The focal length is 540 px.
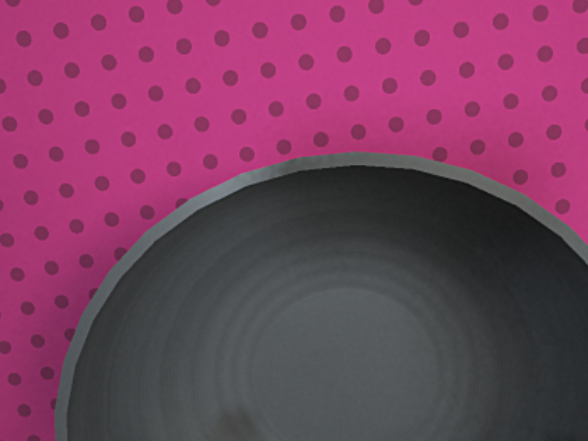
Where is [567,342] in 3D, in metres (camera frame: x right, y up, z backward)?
(0.077, -0.034, -0.150)

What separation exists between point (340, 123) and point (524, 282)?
72 millimetres

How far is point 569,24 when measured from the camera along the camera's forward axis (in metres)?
0.163

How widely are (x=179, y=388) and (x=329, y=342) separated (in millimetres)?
50

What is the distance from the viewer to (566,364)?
15.3 centimetres

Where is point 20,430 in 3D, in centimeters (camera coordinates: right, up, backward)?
(-9.7, -7.4, -19.3)

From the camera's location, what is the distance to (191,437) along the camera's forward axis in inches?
6.85

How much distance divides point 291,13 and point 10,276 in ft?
0.414

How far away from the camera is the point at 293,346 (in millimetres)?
177

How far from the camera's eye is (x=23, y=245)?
181 millimetres

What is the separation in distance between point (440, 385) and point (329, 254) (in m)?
0.058

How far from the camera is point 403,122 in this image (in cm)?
17.0

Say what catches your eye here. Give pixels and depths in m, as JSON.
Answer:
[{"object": "bowl", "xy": [360, 336], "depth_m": 0.176}]

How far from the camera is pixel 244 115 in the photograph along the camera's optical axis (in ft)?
0.561

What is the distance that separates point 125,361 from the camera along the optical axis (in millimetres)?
154
